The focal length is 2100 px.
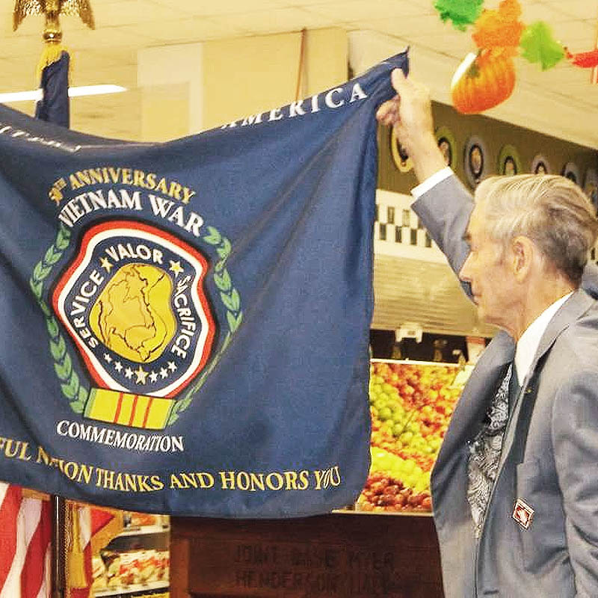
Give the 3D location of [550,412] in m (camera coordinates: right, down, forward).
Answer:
(0.47, 0.21, 3.91)

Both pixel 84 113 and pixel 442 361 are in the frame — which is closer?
pixel 442 361

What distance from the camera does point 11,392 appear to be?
5371 mm

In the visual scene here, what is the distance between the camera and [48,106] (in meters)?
6.07

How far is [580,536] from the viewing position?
12.3ft

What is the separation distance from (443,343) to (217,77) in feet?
10.2

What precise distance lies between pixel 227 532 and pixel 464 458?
257 centimetres

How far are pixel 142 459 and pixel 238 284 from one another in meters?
0.48

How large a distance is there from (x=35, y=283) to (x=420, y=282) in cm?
997

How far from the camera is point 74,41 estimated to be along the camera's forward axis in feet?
44.2

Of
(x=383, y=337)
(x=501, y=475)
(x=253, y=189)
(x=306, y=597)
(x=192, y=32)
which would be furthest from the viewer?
(x=192, y=32)

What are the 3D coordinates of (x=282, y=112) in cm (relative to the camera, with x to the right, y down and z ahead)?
(-4, -45, 501)

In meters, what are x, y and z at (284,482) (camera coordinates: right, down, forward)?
(-0.03, 0.42, 4.81)

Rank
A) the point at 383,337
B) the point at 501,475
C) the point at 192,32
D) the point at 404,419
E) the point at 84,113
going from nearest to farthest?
the point at 501,475 → the point at 404,419 → the point at 383,337 → the point at 192,32 → the point at 84,113

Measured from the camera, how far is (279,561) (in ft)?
22.7

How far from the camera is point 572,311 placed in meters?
4.11

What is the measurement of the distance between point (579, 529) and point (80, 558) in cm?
254

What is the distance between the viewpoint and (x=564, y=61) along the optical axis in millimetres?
14107

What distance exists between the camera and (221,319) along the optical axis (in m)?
5.04

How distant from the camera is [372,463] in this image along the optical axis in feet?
29.6

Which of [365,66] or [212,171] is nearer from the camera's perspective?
[212,171]

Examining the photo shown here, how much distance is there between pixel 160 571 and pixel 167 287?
23.9 feet

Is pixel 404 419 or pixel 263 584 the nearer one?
pixel 263 584
